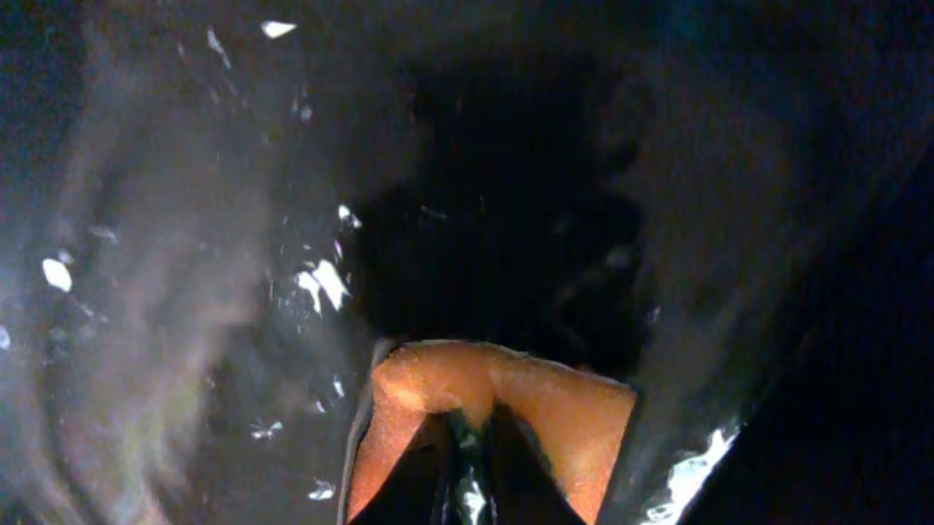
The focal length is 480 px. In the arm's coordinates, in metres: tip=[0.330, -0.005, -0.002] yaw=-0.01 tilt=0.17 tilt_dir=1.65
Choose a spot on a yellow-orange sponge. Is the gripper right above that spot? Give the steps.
Yellow-orange sponge: pixel (562, 416)
Spot straight below the gripper: (466, 431)
Gap right in the image ≈ 0.018 m
Gap up in the image ≈ 0.007 m
Image right, in the arm's axes = (cos(yaw), sin(yaw)) = (cos(-0.01), sin(-0.01)) = (1.000, -0.010)
Image up, in the arm's axes = (-sin(yaw), cos(yaw)) = (0.010, 1.000)
Move = gap right × image right + gap up × image up = 0.018 × (1.000, -0.010) + 0.007 × (0.010, 1.000) = (0.018, 0.007) m
New position = tip + move = (0.330, -0.005) + (0.018, 0.007) = (0.348, 0.002) m
Distance to move = √(0.018² + 0.007²) = 0.019 m
Lined up (within 0.02 m)? 0.019 < 0.02, so yes
